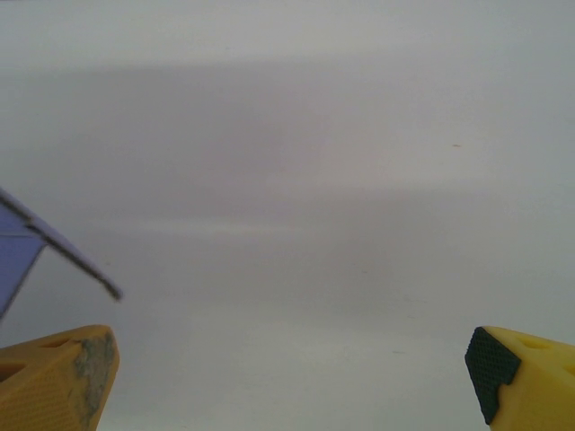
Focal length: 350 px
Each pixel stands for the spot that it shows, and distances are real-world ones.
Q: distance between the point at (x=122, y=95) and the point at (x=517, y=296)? 36.5 cm
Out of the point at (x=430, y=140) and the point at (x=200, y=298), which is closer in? the point at (x=200, y=298)
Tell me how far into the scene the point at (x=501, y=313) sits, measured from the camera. 21.2 cm
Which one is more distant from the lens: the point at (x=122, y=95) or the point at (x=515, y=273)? the point at (x=122, y=95)
